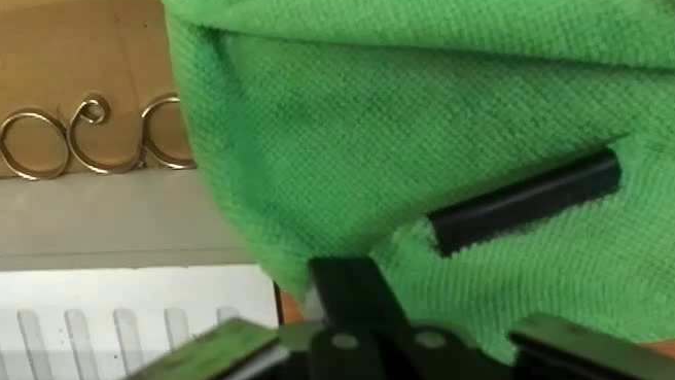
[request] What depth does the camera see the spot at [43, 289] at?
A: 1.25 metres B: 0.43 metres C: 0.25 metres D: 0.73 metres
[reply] C
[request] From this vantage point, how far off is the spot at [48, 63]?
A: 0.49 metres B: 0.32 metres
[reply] B
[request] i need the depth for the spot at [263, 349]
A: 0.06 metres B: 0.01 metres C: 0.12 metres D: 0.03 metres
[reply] C
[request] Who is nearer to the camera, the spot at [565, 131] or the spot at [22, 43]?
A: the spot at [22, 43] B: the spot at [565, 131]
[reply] B
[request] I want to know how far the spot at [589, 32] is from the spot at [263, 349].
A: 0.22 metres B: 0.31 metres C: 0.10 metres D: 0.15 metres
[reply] C
